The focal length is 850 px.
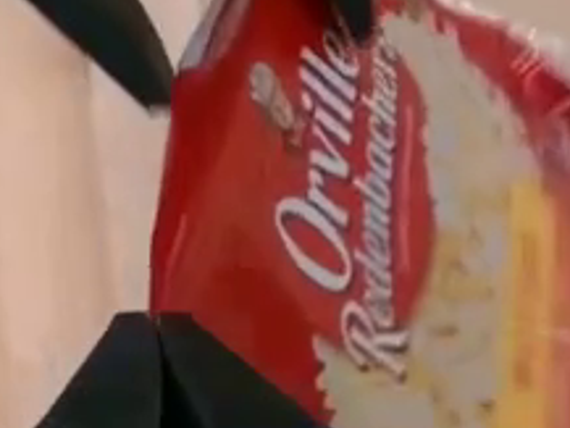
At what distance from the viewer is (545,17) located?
24.8 centimetres

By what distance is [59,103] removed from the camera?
302 millimetres

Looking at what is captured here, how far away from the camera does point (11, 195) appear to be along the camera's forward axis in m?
0.303

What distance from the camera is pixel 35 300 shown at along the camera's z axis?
29.1 centimetres

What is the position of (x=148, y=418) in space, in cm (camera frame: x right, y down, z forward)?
(-1.2, 1.8, 7.5)

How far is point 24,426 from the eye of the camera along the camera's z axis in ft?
0.934

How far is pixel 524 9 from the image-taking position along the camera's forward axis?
0.250m

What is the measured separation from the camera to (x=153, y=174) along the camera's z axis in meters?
0.282

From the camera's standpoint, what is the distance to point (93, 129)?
0.294m

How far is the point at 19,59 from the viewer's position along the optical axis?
31.3cm
